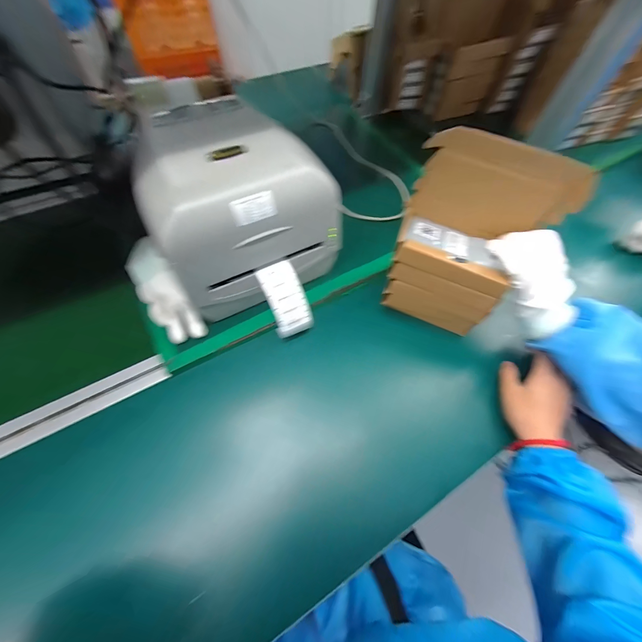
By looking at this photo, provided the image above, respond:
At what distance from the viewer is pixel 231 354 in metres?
0.400

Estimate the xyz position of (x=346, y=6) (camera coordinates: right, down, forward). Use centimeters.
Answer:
(12.5, -153.0, 133.0)

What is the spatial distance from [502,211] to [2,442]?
2.092 feet

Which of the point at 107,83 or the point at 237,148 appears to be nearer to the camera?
the point at 237,148

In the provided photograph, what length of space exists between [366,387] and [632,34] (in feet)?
1.790

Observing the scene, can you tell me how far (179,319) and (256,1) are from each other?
158.8cm

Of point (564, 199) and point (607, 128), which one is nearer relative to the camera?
point (564, 199)

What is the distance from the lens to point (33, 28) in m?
0.403

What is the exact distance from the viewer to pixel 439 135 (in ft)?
0.844

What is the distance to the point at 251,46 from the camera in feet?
4.109

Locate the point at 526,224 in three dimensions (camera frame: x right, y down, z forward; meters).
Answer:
(0.237, -0.111, 0.314)

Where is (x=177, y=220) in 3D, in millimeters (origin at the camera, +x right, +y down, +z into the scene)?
(-129, -91, 245)

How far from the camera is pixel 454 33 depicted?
56.1cm

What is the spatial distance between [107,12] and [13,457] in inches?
79.17

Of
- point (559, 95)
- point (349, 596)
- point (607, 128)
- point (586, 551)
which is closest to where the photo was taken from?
point (586, 551)

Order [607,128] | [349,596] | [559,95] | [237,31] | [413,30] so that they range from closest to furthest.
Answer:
[349,596]
[559,95]
[413,30]
[607,128]
[237,31]

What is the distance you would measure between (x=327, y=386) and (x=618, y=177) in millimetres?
823

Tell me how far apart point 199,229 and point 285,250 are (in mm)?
113

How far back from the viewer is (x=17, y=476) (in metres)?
0.315

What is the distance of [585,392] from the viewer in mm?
319

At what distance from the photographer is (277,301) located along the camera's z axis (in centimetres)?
34.6

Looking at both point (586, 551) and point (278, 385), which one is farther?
point (278, 385)

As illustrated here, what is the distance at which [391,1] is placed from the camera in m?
0.515
